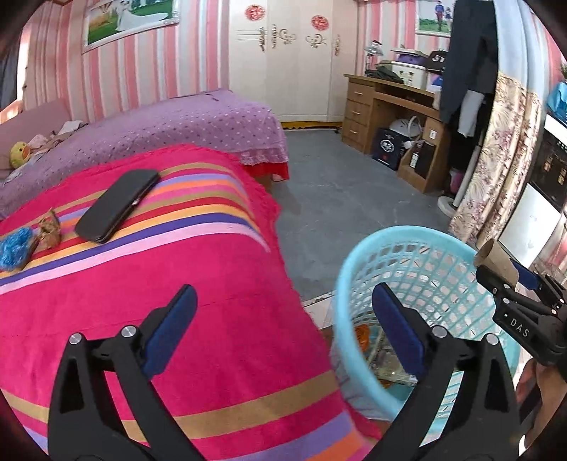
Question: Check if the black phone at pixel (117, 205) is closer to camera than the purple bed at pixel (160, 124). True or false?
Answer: true

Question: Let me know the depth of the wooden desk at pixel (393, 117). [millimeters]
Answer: 1664 millimeters

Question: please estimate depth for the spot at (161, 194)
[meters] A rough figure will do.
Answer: 0.27 meters

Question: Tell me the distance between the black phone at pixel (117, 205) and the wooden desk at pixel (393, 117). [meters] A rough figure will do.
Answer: 2.13 meters

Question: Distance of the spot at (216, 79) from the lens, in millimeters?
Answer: 2197 millimeters

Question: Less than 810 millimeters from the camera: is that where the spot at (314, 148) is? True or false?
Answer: false

